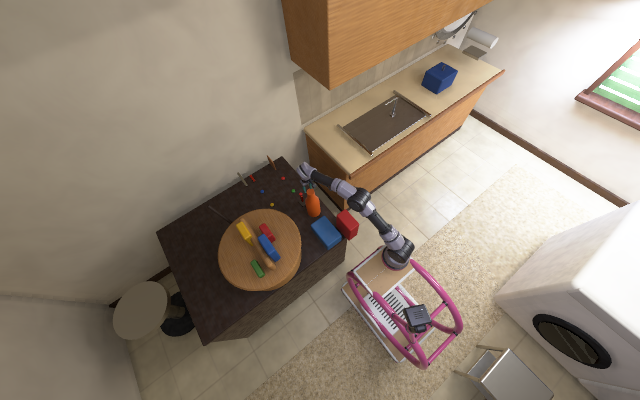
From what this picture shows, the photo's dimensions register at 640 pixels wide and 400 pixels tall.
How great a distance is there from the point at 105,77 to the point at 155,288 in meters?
1.635

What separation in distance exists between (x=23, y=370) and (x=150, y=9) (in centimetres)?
234.9

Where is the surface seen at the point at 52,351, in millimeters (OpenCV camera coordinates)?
(-1987, 1125, 1729)

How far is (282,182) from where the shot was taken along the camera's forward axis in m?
2.107

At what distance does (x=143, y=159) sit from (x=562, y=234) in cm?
379.3

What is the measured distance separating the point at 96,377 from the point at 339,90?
3.266 meters

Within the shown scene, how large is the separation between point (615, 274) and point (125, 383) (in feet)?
12.775

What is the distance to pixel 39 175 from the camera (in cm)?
131.5

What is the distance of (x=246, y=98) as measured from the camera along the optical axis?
1.764 metres

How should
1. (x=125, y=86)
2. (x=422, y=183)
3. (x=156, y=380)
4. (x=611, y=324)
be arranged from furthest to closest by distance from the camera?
(x=422, y=183)
(x=156, y=380)
(x=611, y=324)
(x=125, y=86)

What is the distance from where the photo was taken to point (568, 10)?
2.225m

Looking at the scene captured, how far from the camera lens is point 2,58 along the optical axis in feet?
3.162

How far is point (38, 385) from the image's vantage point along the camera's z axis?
5.043ft

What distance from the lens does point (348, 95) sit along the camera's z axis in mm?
2459

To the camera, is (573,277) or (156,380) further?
(156,380)

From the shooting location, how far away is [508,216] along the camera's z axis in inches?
107.72

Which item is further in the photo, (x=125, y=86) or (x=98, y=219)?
(x=98, y=219)

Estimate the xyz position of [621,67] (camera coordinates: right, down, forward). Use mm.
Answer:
(2743, -1205, 2117)

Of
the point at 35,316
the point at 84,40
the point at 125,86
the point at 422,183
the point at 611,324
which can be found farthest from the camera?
the point at 422,183

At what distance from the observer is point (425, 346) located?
217.9 centimetres

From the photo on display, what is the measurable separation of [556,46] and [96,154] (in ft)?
13.672

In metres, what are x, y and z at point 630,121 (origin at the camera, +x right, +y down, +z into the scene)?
(2.936, -0.742, 2.201)

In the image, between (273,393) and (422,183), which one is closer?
(273,393)
